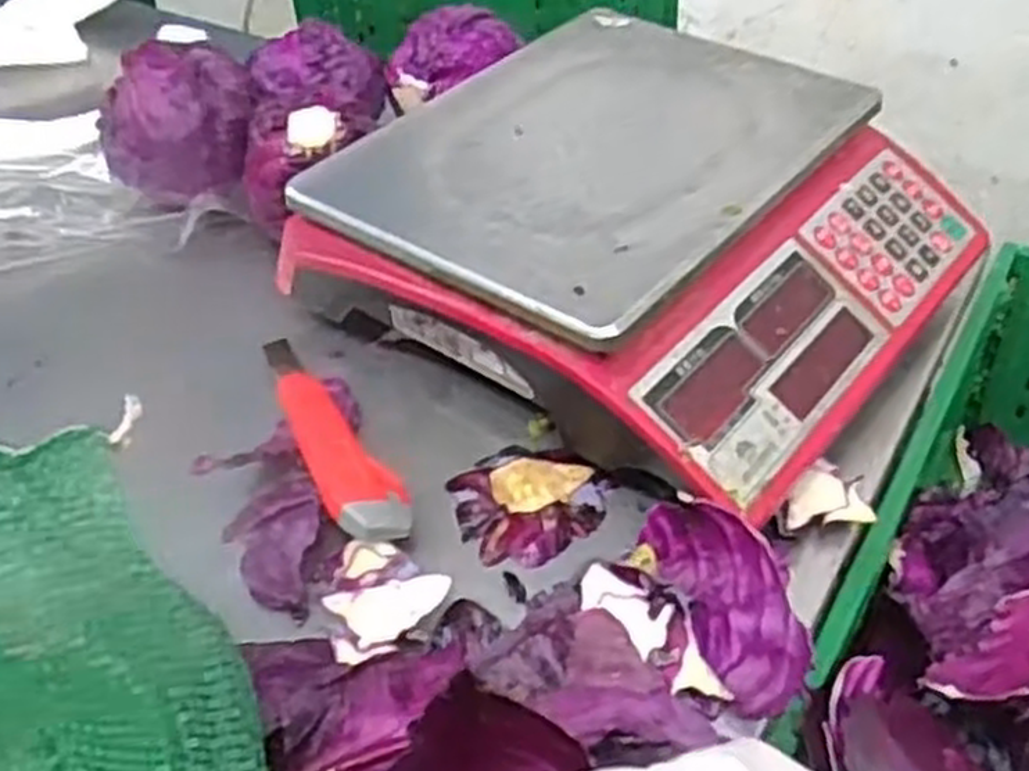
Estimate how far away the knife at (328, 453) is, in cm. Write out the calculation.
Opposite edges: (262, 348), (411, 532)
Real size across the line of sight ≈ 12.6 cm
Size in the image = √((411 − 262)² + (532 − 348)²) = 237 px
Focal length ≈ 1050 px
Depth = focal length × real size / size in the image = 1050 × 12.6 / 237 = 55.8 cm
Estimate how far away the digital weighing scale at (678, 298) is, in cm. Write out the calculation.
Opposite edges: (307, 168), (831, 446)
Real size across the line of sight ≈ 35.1 cm
Size in the image = √((831 − 307)² + (446 − 168)²) = 593 px
Depth = focal length × real size / size in the image = 1050 × 35.1 / 593 = 62.2 cm
